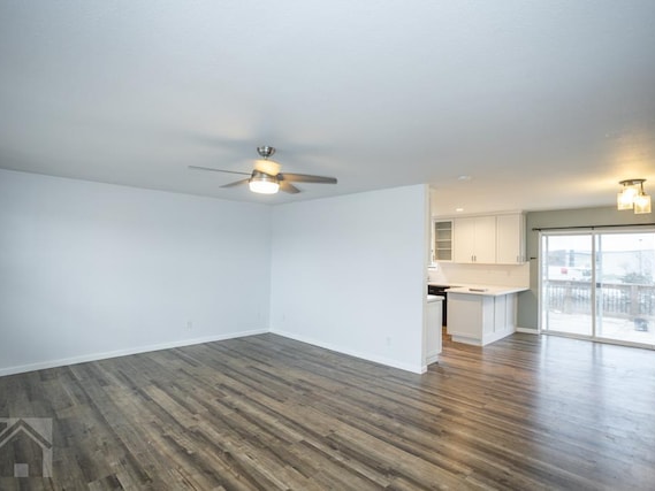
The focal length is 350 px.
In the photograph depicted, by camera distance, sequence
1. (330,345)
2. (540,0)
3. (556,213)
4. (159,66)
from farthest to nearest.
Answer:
1. (556,213)
2. (330,345)
3. (159,66)
4. (540,0)

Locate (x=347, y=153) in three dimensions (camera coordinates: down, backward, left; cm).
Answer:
(-88, -336, -19)

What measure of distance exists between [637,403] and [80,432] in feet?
18.1

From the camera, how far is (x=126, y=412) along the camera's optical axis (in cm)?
347

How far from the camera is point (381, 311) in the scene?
513cm

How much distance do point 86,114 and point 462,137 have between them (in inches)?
112

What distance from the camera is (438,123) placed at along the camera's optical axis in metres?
2.57

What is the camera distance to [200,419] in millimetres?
3336

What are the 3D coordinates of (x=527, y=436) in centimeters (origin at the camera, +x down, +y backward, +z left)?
(166, -300, -174)

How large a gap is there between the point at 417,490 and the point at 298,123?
8.77ft

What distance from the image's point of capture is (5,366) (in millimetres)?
4493

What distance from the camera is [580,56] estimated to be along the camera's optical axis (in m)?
1.66

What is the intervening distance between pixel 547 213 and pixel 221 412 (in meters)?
6.92

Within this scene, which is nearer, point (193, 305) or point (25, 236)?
point (25, 236)

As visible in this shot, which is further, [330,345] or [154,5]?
[330,345]

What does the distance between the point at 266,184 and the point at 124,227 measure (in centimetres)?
344

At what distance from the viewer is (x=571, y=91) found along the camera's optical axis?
200 cm

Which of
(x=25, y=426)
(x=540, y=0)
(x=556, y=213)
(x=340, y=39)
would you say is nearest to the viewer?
(x=540, y=0)

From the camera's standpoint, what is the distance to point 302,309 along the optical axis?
6.40 m

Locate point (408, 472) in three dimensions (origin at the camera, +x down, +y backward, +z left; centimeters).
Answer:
(163, -252, -58)

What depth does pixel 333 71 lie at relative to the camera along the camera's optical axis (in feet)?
6.20

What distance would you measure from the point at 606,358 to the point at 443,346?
2.44m

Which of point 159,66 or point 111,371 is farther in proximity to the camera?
point 111,371
